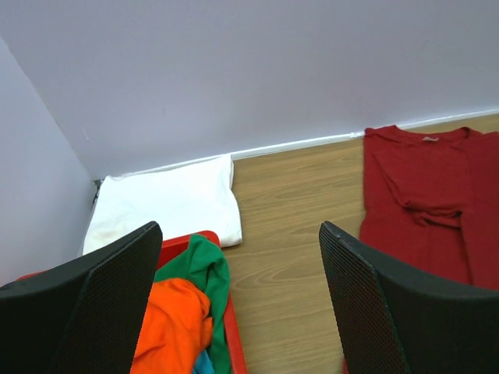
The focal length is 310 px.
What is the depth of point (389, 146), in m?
0.656
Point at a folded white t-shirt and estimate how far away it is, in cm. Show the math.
Position in the image: (168, 202)
Opposite edges: (93, 207), (235, 199)
Apparent size = √((235 − 93)² + (207 − 199)²) = 142 px
Physical size ≈ 26.9 cm
Distance from the camera = focal length × physical size ÷ apparent size = 310 × 26.9 ÷ 142 = 58.7 cm
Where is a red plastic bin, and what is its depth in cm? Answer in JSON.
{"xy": [234, 343], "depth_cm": 32.1}
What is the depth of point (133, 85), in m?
0.583
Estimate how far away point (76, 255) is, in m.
0.593
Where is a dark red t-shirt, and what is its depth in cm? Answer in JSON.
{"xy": [425, 202], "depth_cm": 52.5}
